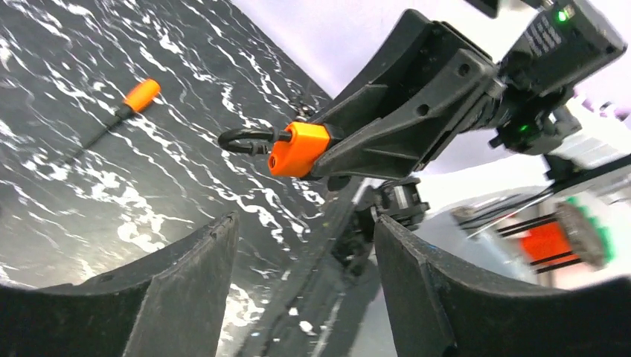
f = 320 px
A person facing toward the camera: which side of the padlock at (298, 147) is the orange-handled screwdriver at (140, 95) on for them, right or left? Right.
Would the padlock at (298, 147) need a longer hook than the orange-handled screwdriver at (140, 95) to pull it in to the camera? No.
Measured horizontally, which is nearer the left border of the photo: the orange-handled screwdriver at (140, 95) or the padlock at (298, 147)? The orange-handled screwdriver.
